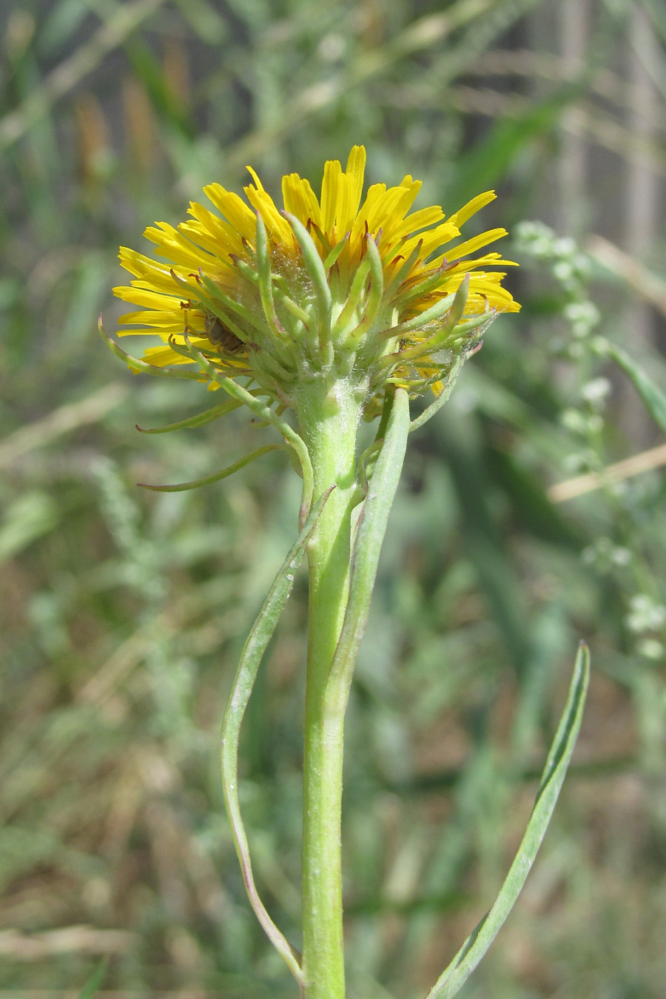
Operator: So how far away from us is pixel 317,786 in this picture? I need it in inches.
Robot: about 3.7 inches
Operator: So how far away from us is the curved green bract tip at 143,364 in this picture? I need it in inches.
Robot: about 3.9 inches
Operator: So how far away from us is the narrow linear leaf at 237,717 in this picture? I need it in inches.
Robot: about 3.6 inches
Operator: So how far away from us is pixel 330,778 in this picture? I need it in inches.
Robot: about 3.7 inches
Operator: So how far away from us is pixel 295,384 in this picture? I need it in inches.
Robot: about 4.2 inches
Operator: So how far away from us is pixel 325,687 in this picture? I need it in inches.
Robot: about 3.7 inches
